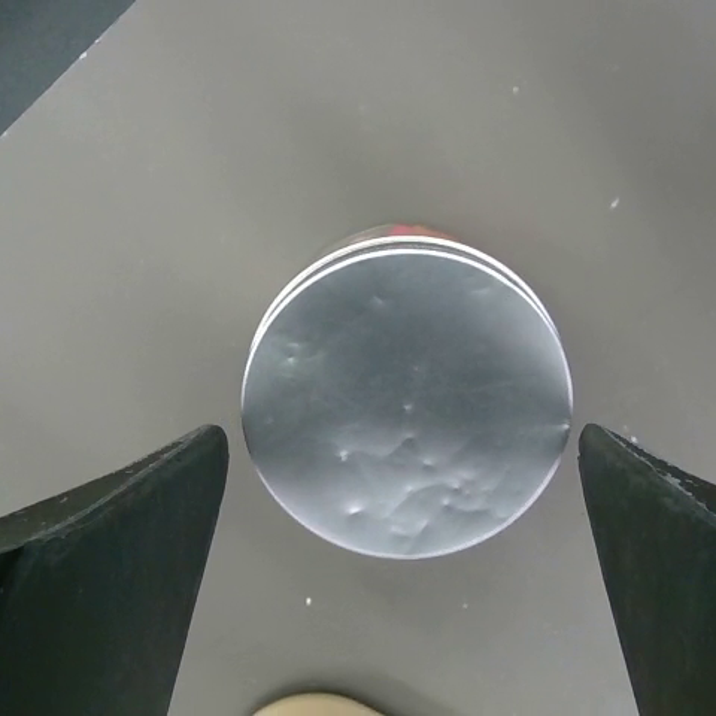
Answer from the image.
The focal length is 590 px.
Query: Tell me how much farther the gripper must advance to line up with the round silver-lidded jar.
Result: 7 mm.
